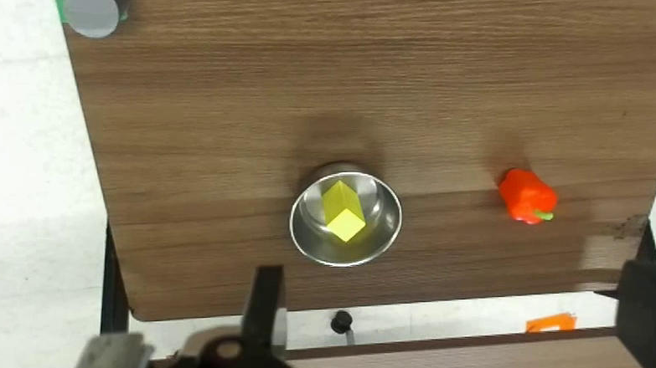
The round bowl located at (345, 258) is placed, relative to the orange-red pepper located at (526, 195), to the left in this shot.
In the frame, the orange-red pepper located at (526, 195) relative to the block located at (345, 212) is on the right.
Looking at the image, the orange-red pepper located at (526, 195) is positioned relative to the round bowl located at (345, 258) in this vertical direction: up.
